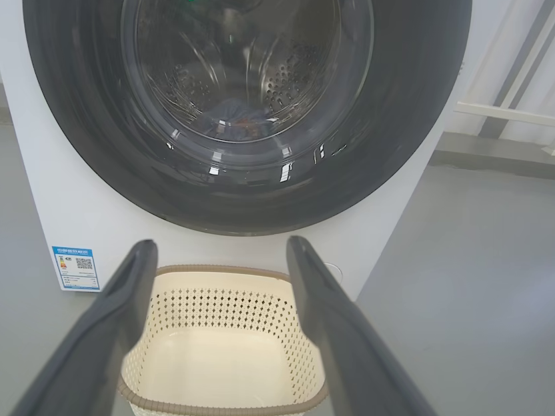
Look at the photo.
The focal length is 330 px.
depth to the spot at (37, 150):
14.9 inches
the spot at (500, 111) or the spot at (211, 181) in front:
the spot at (211, 181)
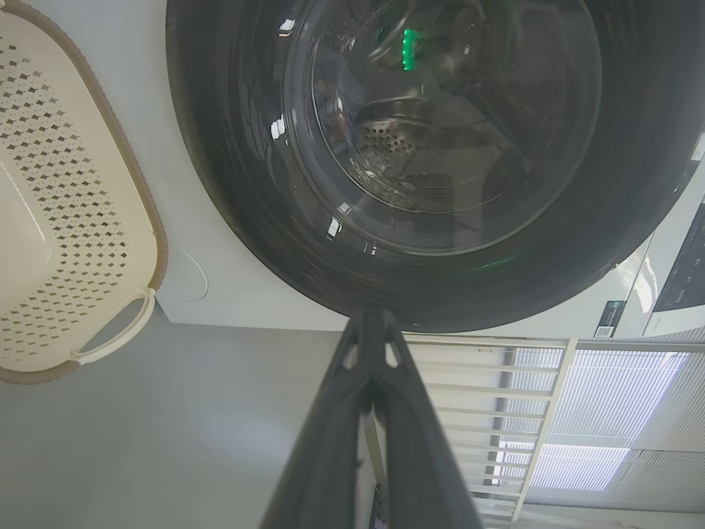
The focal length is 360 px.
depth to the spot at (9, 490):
14.8 inches
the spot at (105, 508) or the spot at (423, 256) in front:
the spot at (423, 256)
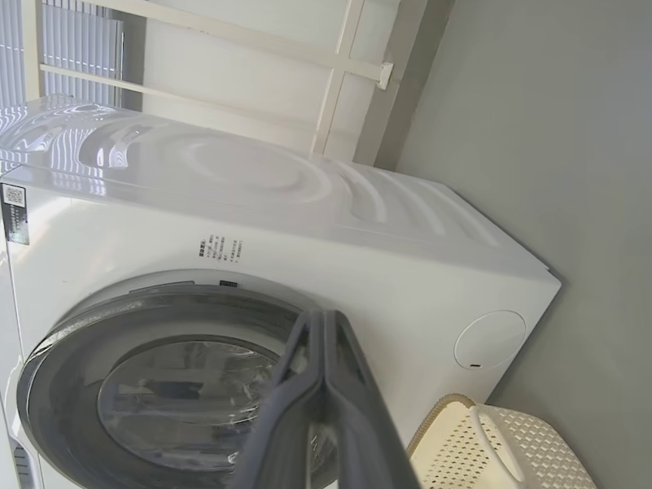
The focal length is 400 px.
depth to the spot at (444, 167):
36.4 inches
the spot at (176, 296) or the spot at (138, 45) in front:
the spot at (176, 296)
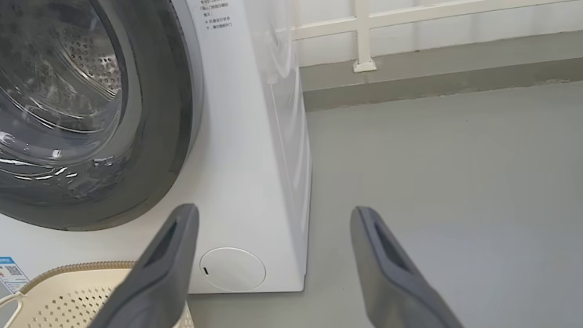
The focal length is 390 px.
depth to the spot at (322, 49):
47.5 inches
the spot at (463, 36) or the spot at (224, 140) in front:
the spot at (224, 140)
